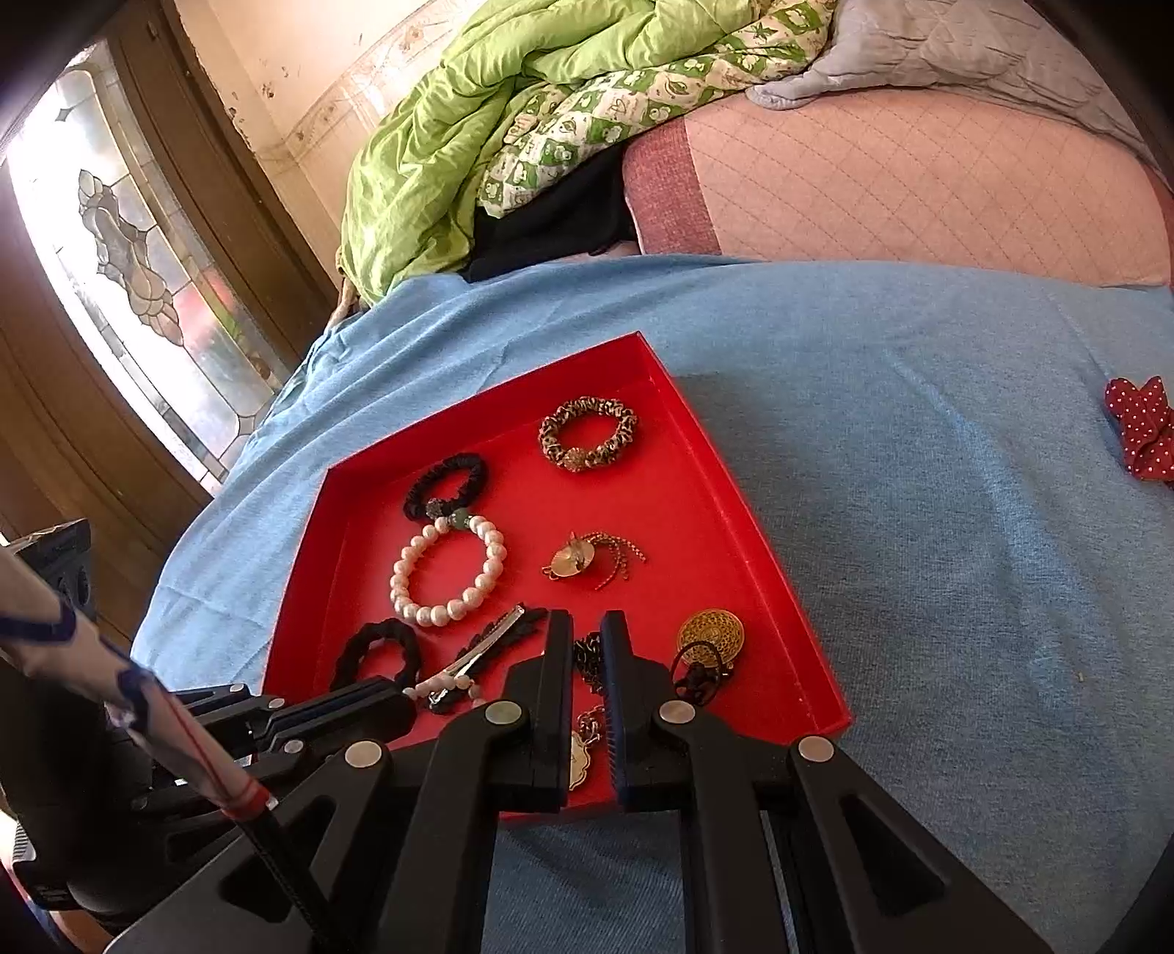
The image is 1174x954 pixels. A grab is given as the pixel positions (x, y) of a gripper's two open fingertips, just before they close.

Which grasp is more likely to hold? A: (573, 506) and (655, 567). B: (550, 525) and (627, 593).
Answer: B

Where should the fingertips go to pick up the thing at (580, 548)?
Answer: [[553, 540], [614, 578]]

